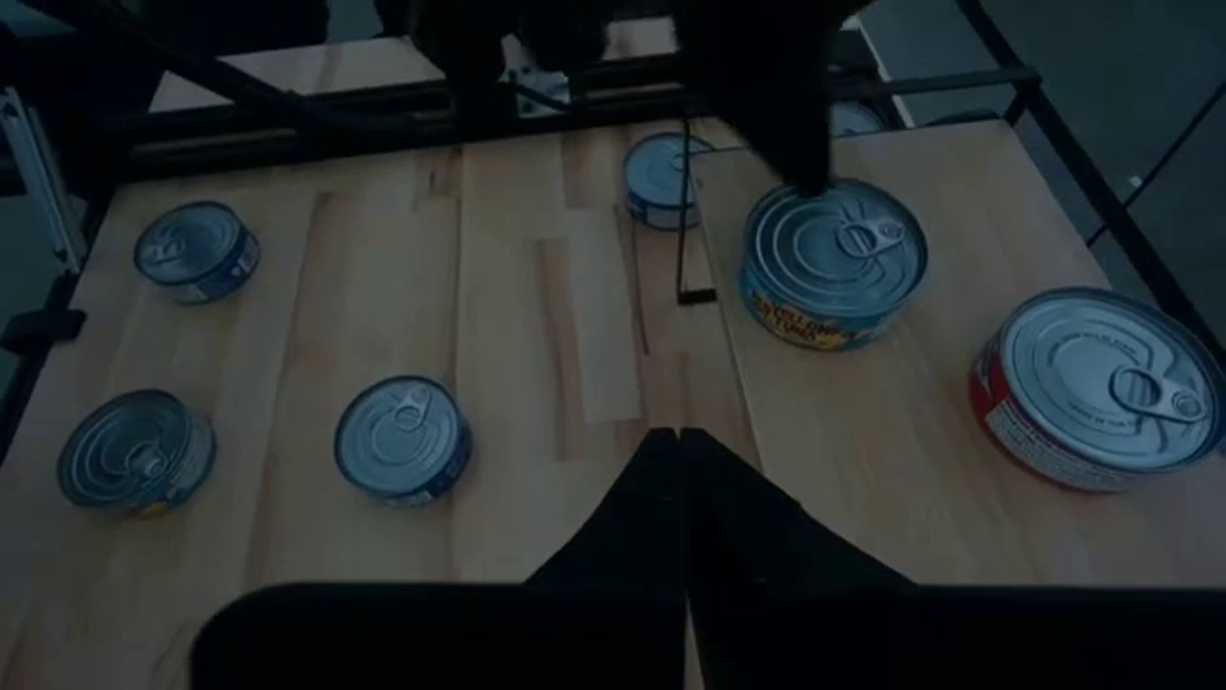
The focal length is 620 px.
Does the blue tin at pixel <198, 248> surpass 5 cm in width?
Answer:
Yes.
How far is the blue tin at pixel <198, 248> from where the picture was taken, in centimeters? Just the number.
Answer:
50.5
